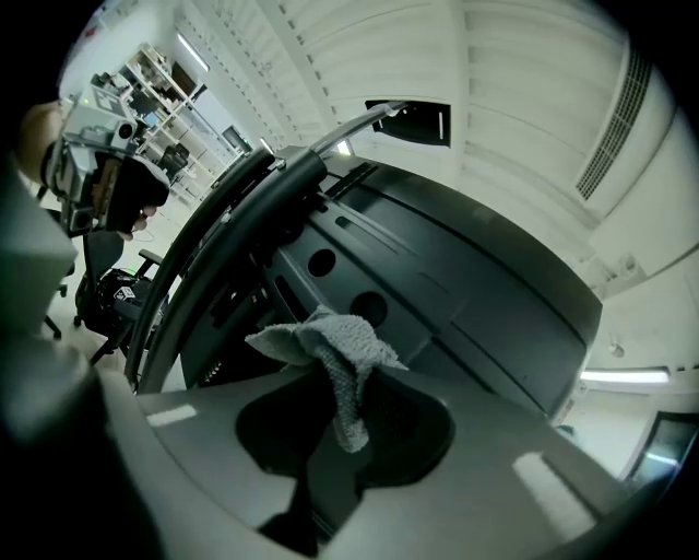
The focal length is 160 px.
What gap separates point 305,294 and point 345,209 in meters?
0.102

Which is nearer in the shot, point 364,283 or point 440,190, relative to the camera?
point 364,283

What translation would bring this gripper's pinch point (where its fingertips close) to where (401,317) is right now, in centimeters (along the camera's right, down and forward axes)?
(4.7, -2.2, 1.8)

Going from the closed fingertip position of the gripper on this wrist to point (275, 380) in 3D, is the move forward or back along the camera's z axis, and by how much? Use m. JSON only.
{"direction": "back", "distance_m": 0.042}

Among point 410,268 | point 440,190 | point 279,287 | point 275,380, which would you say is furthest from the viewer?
point 440,190

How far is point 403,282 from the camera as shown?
5.10 inches

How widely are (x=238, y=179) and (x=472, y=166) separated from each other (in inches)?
66.83

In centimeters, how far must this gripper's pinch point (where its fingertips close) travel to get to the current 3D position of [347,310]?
4.1

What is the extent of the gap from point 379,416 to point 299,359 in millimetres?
61

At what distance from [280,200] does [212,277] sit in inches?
4.85

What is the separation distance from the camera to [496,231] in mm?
202

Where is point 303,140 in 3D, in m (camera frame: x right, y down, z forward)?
(-0.951, -2.789, 2.704)

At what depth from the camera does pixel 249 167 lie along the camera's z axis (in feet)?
0.906

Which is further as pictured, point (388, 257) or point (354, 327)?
point (388, 257)

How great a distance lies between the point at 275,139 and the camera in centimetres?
337.9

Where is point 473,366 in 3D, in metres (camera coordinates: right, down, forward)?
(0.127, 0.092, 0.135)

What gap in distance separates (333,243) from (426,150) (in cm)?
183.4

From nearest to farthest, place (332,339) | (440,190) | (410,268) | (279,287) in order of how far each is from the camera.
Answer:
(332,339)
(410,268)
(279,287)
(440,190)

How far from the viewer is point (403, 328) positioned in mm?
121

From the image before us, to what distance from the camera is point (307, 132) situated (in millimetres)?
2378

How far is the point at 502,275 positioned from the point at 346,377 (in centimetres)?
22.5

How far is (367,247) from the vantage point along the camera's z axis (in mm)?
148

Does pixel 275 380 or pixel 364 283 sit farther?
pixel 364 283

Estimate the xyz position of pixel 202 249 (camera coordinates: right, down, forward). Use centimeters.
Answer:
(-18.1, -3.5, 16.1)

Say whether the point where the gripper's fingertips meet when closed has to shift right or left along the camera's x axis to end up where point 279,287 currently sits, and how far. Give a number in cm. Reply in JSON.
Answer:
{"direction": "left", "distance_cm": 6.6}

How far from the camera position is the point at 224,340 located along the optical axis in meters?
0.212

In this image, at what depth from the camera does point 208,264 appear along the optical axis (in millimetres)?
159
